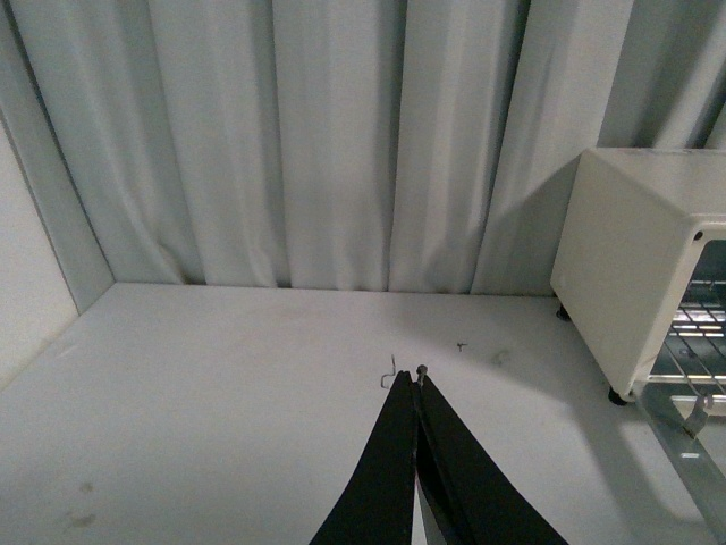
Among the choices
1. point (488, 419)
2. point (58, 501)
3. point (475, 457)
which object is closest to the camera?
point (475, 457)

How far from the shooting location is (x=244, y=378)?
46.2cm

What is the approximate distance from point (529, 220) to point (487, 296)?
117 mm

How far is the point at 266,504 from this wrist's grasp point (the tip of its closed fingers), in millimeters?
297

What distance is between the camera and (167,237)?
56.9cm

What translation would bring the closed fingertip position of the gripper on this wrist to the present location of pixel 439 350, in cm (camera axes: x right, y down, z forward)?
(7.6, 5.7, 39.8)

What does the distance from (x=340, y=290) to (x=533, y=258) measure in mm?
247

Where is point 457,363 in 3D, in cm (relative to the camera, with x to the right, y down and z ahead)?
(10.1, 9.0, 48.2)

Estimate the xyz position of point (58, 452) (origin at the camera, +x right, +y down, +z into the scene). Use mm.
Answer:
(-260, 148, 383)

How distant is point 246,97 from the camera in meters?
0.461

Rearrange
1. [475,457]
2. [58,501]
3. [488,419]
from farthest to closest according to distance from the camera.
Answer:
[488,419] → [58,501] → [475,457]

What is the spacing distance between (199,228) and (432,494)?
526 millimetres

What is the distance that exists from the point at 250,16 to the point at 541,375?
1.486ft

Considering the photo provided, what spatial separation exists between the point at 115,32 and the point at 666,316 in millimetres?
552

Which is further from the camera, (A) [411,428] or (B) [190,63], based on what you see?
(B) [190,63]

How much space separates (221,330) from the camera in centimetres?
52.6

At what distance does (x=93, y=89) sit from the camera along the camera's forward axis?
454 millimetres

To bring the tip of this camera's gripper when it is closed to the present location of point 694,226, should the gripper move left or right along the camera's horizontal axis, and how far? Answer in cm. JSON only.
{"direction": "right", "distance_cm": 22.5}

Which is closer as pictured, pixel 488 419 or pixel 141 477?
pixel 141 477

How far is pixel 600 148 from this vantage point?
18.55 inches

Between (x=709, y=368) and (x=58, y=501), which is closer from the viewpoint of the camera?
(x=58, y=501)

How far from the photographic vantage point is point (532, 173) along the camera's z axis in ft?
1.609

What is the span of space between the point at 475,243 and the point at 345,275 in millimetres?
169

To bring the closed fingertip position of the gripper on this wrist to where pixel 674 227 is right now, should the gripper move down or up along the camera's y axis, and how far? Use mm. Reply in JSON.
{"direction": "up", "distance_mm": 60}

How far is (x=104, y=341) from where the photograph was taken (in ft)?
1.673

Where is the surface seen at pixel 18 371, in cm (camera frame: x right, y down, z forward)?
(-36.0, 9.7, 47.0)

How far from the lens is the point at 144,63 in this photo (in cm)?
45.0
